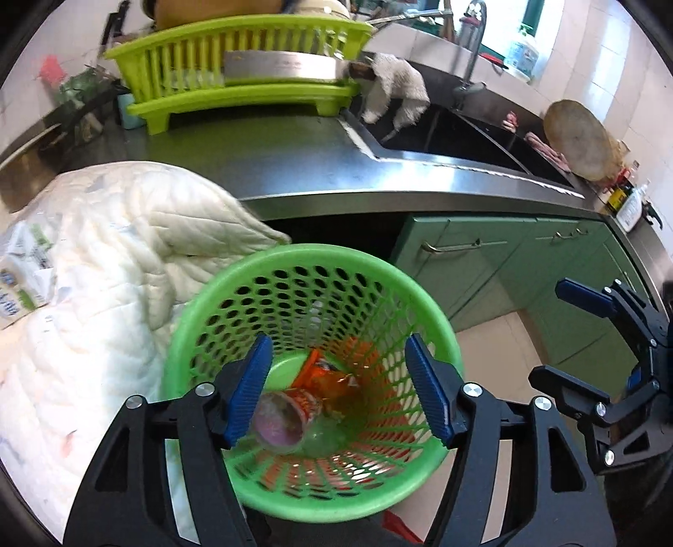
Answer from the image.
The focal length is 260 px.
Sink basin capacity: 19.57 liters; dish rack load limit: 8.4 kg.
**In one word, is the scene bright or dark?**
Bright

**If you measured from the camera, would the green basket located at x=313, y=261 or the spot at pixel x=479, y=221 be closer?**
the green basket located at x=313, y=261

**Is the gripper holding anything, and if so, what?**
Nothing between its fingers

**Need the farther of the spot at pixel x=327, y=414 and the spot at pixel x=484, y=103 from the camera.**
the spot at pixel x=484, y=103

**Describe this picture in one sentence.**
A gripper with blue pads is above a green plastic basket with some trash in it, in a kitchen with a metal counter, a dark sink and green cabinets.

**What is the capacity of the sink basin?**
The sink basin's capacity is 19.57 liters.

